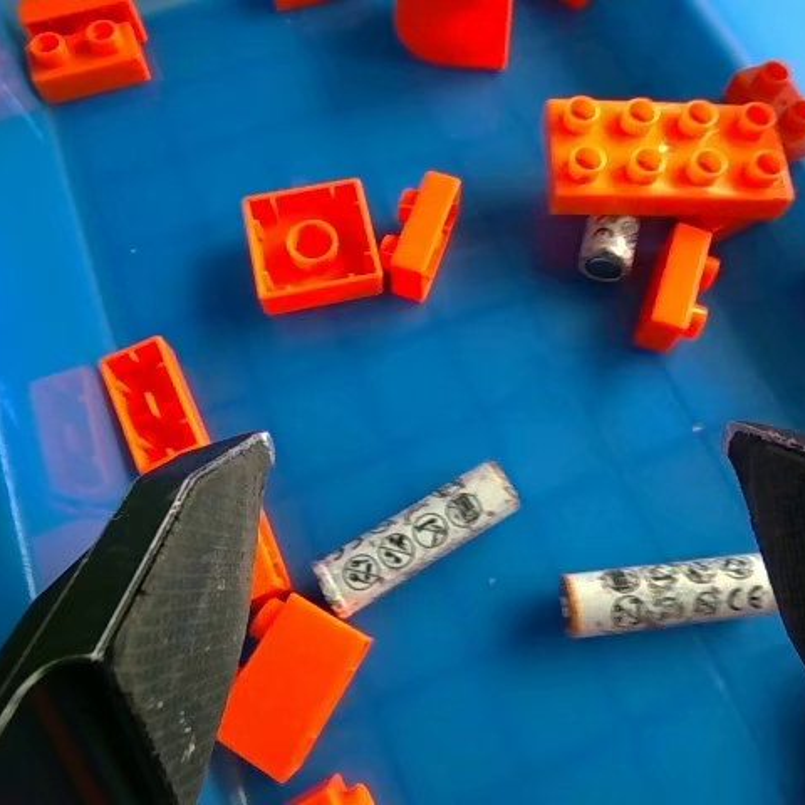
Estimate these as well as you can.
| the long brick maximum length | 2 inches |
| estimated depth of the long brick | 7 inches |
